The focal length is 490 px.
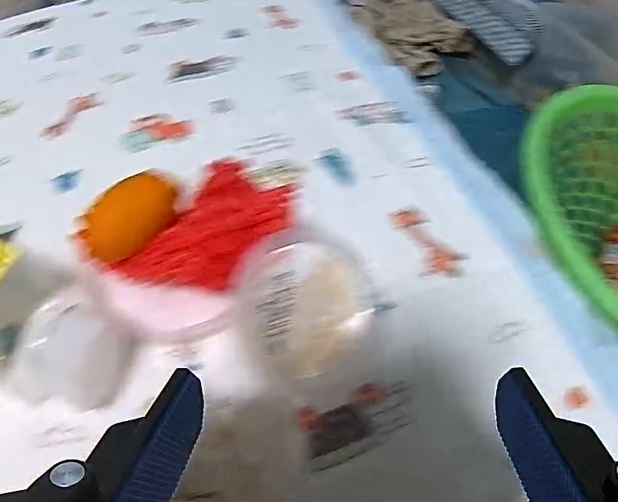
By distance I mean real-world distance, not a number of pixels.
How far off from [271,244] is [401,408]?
0.301ft

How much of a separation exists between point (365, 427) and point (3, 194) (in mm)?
246

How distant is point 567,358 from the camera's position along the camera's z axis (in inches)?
9.01

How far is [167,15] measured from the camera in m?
0.421

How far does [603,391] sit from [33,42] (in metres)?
0.515

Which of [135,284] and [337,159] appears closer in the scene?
[135,284]

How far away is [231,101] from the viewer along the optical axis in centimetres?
33.6

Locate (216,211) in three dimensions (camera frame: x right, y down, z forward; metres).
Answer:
(-0.038, -0.016, 0.200)

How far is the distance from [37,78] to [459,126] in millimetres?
727

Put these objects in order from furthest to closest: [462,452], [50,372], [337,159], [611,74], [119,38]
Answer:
[611,74], [119,38], [337,159], [462,452], [50,372]

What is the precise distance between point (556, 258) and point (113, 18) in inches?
17.00

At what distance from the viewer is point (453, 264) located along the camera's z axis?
0.262m

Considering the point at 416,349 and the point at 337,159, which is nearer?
the point at 416,349

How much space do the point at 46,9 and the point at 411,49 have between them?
76.3cm

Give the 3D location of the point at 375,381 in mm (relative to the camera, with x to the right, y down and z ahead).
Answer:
(29, 59, 215)

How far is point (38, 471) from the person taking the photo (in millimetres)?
170

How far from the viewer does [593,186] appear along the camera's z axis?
16.53 inches

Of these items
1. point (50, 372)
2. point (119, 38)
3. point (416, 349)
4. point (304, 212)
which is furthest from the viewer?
point (119, 38)

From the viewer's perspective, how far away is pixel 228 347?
0.219 meters

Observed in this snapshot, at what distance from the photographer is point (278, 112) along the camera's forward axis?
33.2cm

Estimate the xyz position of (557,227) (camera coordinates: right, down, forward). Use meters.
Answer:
(0.143, -0.014, 0.260)

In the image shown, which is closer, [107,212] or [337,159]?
[107,212]

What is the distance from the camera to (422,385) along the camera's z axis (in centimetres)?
21.5
